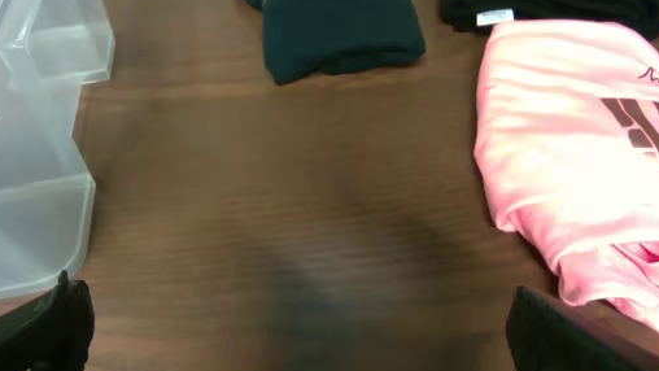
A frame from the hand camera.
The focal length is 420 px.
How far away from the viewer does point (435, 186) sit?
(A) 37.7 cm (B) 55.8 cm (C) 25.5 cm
(C)
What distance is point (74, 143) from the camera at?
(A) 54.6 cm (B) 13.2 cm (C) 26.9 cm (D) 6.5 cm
(C)
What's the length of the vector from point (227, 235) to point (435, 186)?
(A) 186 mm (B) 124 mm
(B)
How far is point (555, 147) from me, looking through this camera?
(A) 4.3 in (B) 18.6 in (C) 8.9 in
(C)
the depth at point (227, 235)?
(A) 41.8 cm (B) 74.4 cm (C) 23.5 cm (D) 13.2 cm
(C)
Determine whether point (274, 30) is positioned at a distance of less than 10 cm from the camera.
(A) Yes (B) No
(B)
